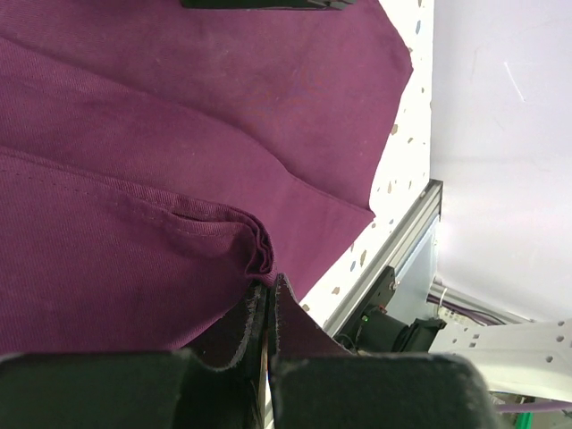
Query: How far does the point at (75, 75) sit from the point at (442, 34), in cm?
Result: ~45.6 centimetres.
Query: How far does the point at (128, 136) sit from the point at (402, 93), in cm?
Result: ~33.6 centimetres.
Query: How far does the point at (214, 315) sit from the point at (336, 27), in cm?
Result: ~25.1 centimetres.
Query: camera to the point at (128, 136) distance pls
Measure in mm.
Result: ~173 millimetres.
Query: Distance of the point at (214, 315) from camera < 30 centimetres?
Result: Yep.
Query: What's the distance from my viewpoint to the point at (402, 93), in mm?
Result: ~410 millimetres.
